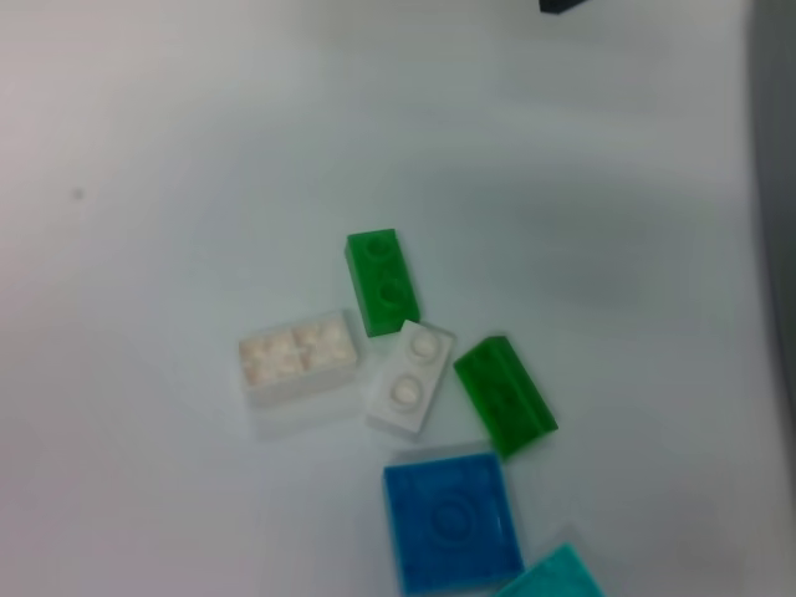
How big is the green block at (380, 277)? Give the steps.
True size ≈ 3.3 cm
Opposite edges: (369, 232), (395, 331)
Apparent size = √((395 − 369)² + (331 − 232)²) = 102 px
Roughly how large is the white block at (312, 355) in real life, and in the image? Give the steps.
True size ≈ 3.3 cm
Opposite edges: (242, 373), (353, 345)
Apparent size = √((353 − 242)² + (373 − 345)²) = 114 px
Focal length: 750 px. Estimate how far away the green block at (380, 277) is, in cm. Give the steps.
Depth = focal length × true size / apparent size = 750 × 3.3 / 102 = 24.3 cm
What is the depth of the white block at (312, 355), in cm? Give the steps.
Depth = focal length × true size / apparent size = 750 × 3.3 / 114 = 21.7 cm
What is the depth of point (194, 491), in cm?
20.0
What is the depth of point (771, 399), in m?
0.235
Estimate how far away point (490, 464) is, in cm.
20.8
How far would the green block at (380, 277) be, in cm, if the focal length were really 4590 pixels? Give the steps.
Depth = focal length × true size / apparent size = 4590 × 3.3 / 102 = 148.5 cm
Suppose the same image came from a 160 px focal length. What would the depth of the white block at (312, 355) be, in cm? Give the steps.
Depth = focal length × true size / apparent size = 160 × 3.3 / 114 = 4.6 cm
